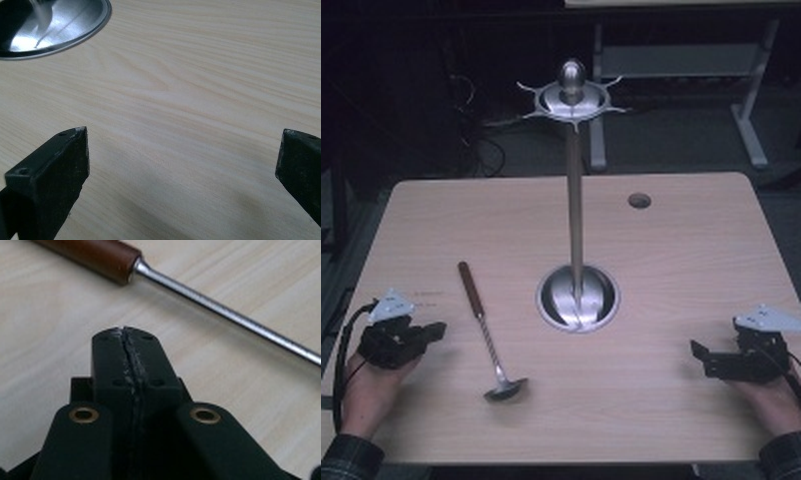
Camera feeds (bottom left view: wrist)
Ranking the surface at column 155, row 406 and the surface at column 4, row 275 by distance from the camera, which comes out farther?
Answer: the surface at column 4, row 275
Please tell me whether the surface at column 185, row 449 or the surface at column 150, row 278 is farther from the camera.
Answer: the surface at column 150, row 278
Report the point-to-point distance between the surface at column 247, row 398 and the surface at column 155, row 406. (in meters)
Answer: about 0.089 metres
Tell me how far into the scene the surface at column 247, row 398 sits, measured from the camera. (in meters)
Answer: about 0.162 metres
